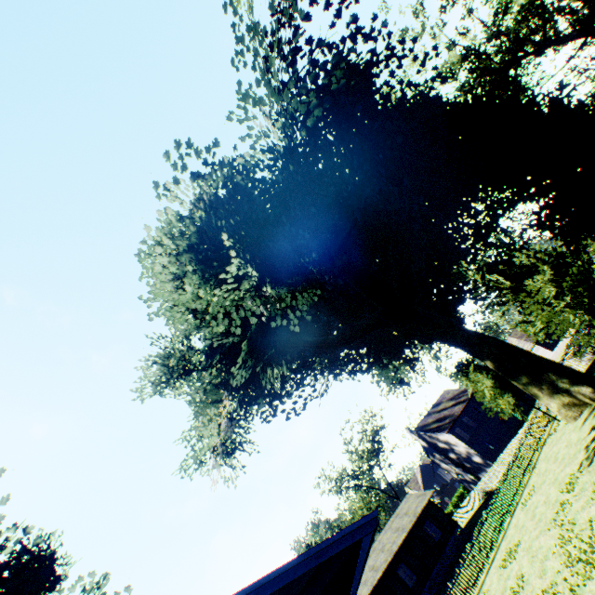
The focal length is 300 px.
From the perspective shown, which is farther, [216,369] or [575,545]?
[216,369]

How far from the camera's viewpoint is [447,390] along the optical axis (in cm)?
5459

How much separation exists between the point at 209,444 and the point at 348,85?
26750 millimetres

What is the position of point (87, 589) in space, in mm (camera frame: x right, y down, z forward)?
(-12728, 17752, 18062)

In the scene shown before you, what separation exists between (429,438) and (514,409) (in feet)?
95.2

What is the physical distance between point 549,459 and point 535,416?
773 cm

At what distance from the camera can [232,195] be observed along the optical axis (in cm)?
2302

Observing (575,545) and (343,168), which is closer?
(575,545)

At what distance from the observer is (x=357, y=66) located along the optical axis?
47.9 feet

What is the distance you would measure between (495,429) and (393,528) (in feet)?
72.9

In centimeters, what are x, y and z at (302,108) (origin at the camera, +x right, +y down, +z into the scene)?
(25, -939, 1476)

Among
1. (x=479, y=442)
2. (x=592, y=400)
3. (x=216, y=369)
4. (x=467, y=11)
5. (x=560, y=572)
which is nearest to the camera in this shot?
(x=560, y=572)

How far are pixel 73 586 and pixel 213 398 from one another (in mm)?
13988

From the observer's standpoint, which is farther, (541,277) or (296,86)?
(296,86)

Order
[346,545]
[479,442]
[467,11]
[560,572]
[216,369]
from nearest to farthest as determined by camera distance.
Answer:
[346,545], [560,572], [216,369], [467,11], [479,442]

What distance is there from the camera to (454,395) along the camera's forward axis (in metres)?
51.6

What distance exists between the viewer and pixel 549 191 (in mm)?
22031

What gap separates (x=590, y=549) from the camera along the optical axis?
29.7 ft

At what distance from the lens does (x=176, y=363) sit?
23484mm

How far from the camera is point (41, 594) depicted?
47.0 feet

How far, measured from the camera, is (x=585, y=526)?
10.2 m

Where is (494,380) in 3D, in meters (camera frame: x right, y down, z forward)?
(16.75, 7.09, 25.34)

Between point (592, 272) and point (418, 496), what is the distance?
35072 mm
